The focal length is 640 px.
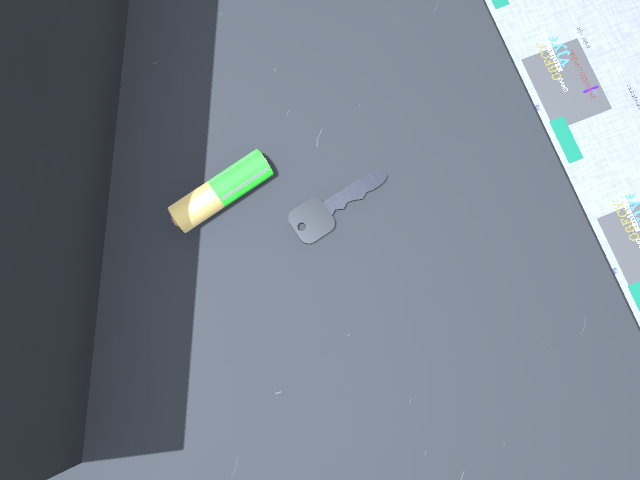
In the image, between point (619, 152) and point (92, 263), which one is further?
point (619, 152)

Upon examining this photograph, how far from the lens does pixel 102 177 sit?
296 mm

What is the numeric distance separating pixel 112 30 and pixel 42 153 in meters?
0.095

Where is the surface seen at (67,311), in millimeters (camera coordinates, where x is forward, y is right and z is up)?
(263, -104, -29)

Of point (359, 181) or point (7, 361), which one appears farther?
point (359, 181)

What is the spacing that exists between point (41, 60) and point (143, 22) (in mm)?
101

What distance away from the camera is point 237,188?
0.293 metres

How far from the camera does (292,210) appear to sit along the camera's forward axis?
30.1 cm

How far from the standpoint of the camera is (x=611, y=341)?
11.53 inches

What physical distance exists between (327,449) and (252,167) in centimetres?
13.2

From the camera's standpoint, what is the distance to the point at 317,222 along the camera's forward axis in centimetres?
30.0

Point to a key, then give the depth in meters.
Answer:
(324,211), 0.301 meters

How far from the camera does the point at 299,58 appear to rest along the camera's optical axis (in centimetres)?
31.7

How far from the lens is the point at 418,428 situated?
0.287 meters

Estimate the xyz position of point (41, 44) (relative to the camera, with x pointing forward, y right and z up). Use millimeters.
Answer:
(229, -100, 70)

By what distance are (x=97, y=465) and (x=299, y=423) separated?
0.302 ft

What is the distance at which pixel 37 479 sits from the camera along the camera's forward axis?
24.2 centimetres

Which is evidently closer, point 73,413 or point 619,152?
point 73,413
